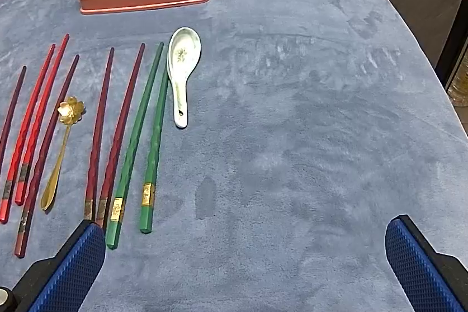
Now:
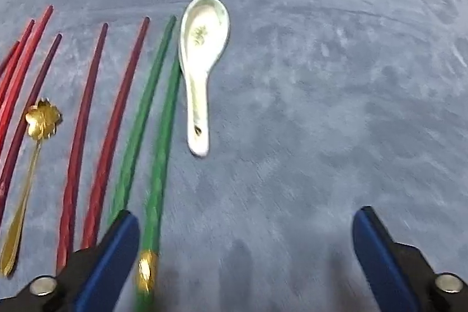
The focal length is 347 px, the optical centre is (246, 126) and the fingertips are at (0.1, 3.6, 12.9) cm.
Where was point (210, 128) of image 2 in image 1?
[189, 112]
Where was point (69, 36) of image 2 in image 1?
[85, 56]
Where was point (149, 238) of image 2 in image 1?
[149, 176]
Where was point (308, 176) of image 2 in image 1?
[252, 138]
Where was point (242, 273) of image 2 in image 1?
[210, 194]
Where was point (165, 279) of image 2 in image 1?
[160, 199]
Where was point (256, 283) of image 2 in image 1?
[219, 199]
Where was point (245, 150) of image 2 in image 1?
[212, 124]
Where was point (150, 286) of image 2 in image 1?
[150, 204]
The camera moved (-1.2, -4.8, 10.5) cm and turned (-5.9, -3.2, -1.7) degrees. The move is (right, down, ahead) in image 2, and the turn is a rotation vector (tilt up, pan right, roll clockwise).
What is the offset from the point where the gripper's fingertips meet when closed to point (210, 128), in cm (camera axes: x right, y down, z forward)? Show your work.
In image 1: (189, 112)
Lens distortion: small
Corrected for the turn = (189, 112) rotated by (5.9, 3.2, 1.7) degrees = (209, 75)
Disparity in y = 75 - 128 = -53 px
Pixels from centre = 75 - 126 = -51 px
Depth = (focal length * move down - pixels from centre * move ahead) / disparity = (347 * (-4.8) - (-51) * 10.5) / (-53) = (-1665.6 - (-535.5)) / (-53) = -1130.1 / (-53) = 21.3 cm
Right of the camera = (x - centre x) * depth / focal length = (210 - 246) * 21.3 / 347 = -2.2 cm
Down from the camera = (y - centre y) * depth / focal length = (128 - 126) * 21.3 / 347 = 0.1 cm
Offset = (right, down, depth) - fingertips = (-2.2, 0.1, 21.3) - (0.1, 3.6, 12.9) = (-2.3, -3.5, 8.4) cm
Between the fingers? no
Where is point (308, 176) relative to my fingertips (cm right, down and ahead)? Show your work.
In image 1: (252, 138)
Lens distortion: small
Corrected for the turn = (252, 138) rotated by (5.9, 3.2, 1.7) degrees = (272, 103)
Disparity in y = 103 - 176 = -73 px
Pixels from centre = 103 - 126 = -23 px
Depth = (focal length * move down - pixels from centre * move ahead) / disparity = (347 * (-4.8) - (-23) * 10.5) / (-73) = (-1665.6 - (-241.5)) / (-73) = -1424.1 / (-73) = 19.5 cm
Right of the camera = (x - centre x) * depth / focal length = (308 - 246) * 19.5 / 347 = 3.5 cm
Down from the camera = (y - centre y) * depth / focal length = (176 - 126) * 19.5 / 347 = 2.8 cm
Offset = (right, down, depth) - fingertips = (3.5, 2.8, 19.5) - (0.1, 3.6, 12.9) = (3.4, -0.8, 6.6) cm
Between the fingers? no
